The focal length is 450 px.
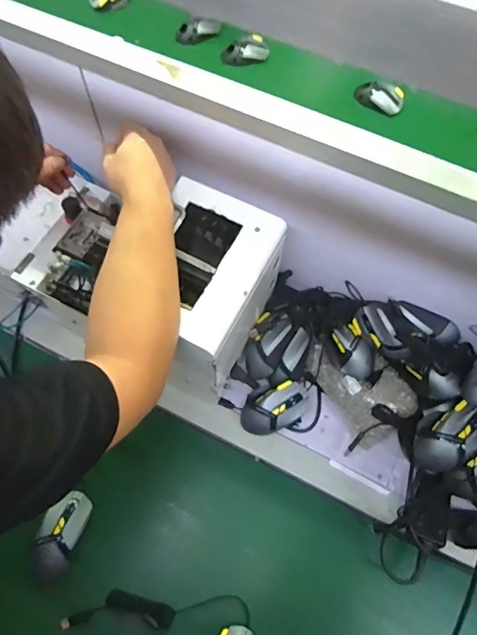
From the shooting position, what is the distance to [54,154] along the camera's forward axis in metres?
0.631

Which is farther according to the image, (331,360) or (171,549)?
(171,549)

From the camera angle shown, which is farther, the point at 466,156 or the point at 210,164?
the point at 466,156

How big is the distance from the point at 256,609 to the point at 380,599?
256mm

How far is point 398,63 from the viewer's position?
109 mm

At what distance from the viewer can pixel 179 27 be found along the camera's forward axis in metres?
1.218

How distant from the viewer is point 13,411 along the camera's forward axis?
0.339m

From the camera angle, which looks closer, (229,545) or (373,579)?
(373,579)

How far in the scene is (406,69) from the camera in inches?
4.30

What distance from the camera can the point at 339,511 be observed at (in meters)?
0.849

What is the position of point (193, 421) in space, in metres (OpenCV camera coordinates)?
(-0.078, 0.181, 0.775)

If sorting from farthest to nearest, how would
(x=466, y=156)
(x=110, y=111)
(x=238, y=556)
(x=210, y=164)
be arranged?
(x=466, y=156) → (x=238, y=556) → (x=210, y=164) → (x=110, y=111)

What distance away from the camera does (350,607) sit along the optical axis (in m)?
0.765

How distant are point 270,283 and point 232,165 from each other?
0.198 meters

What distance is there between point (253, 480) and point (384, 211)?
2.001 ft

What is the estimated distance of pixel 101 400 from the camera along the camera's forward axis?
422 mm

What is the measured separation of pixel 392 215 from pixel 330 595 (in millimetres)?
667

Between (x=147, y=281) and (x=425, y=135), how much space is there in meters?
0.912

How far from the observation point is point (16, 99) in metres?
0.278

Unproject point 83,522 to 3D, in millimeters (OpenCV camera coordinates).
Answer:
(-247, 326, 713)

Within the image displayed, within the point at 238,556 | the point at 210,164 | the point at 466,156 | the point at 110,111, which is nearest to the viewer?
the point at 110,111

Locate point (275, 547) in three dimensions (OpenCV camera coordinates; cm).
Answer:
(7.3, 46.1, 89.9)

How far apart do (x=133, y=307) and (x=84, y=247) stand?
25.9cm
